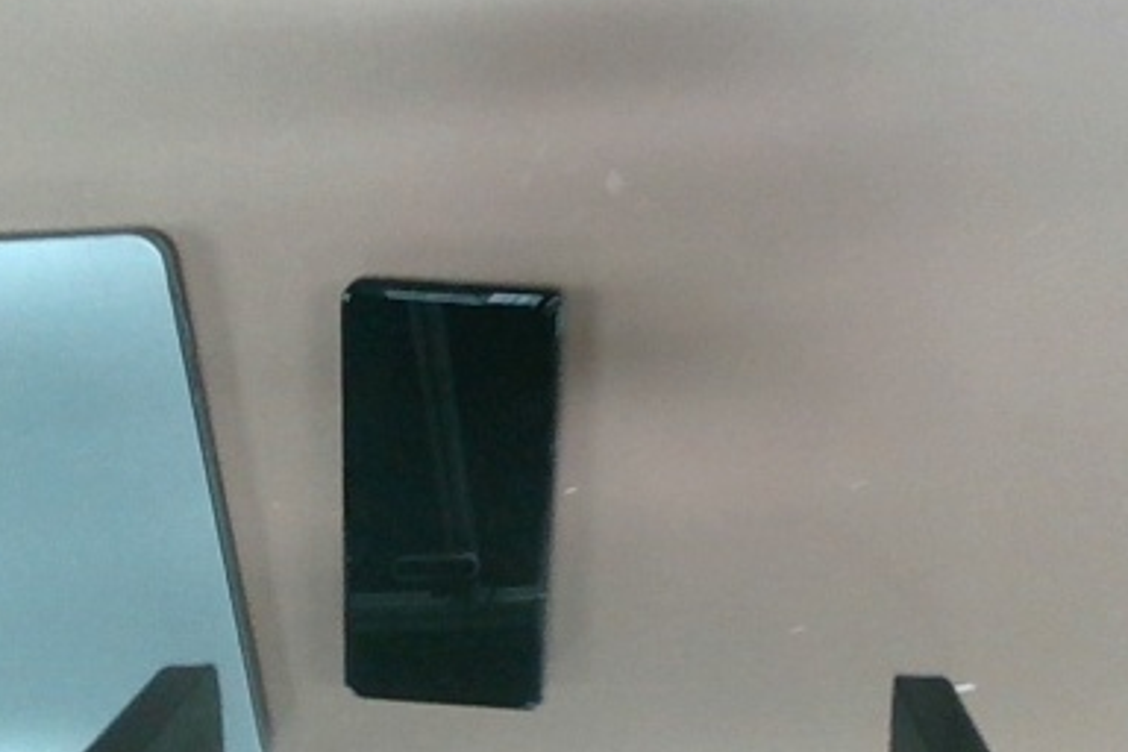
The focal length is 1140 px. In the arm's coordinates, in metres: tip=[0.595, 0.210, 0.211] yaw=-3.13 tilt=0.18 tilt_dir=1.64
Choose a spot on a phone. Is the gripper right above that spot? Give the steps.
Phone: at (453, 492)
Spot straight below the gripper: (598, 274)
Error right in the image ≈ -0.050 m
Error up in the image ≈ -0.074 m
Image right, in the arm's axes = (cos(yaw), sin(yaw)) = (cos(-3.13), sin(-3.13)) = (-1.000, -0.012)
Image up, in the arm's axes = (-sin(yaw), cos(yaw)) = (0.012, -1.000)
Move = error right × image right + error up × image up = -0.050 × (-1.000, -0.012) + (-0.074) × (0.012, -1.000) = (0.049, 0.075) m
Target = tip + move = (0.595, 0.210) + (0.049, 0.075) = (0.644, 0.285) m
Length of the move = √(0.049² + 0.075²) = 0.090 m
Lined up (within 0.02 m)? 0.090 ≥ 0.02, so no
